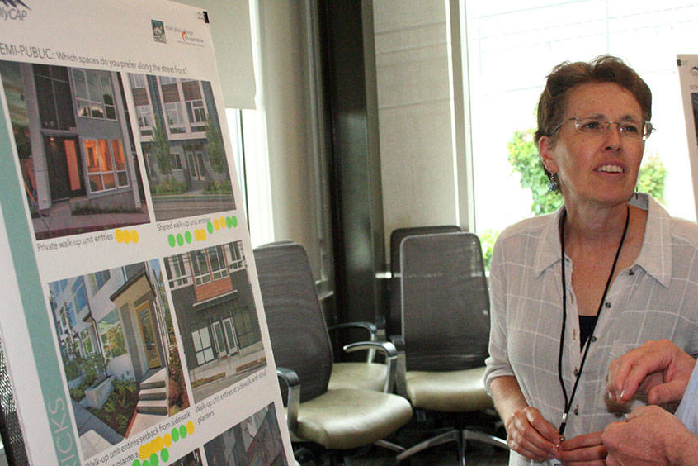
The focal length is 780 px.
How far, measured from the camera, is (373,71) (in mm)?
4783

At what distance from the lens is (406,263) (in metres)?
4.10

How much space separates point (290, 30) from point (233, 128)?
81cm

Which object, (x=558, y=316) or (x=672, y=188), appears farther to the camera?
(x=672, y=188)

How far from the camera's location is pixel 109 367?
141 centimetres

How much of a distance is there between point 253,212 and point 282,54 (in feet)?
3.10

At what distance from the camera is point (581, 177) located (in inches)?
68.4

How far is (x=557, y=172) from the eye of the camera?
1.86 metres

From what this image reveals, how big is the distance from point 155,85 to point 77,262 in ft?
1.53

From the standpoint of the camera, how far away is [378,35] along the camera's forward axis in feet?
15.8

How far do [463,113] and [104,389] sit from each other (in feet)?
12.3

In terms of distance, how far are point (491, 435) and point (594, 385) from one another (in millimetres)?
2795

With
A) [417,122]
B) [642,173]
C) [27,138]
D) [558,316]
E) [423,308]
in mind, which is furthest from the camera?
[642,173]

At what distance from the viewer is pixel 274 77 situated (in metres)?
4.41

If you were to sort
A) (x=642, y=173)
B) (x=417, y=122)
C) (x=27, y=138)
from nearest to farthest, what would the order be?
(x=27, y=138)
(x=417, y=122)
(x=642, y=173)

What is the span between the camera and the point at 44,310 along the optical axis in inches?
51.5

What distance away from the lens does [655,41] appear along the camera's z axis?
674 cm

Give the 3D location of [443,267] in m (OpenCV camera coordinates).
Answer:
(0.50, 0.18, 4.10)

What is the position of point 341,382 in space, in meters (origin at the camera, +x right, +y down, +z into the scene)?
(-0.03, 0.74, 3.85)

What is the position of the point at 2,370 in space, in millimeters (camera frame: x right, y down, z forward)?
(-872, 348, 2023)

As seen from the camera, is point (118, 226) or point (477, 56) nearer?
point (118, 226)

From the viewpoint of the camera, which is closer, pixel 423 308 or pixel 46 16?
pixel 46 16

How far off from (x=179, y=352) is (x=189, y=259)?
20 cm
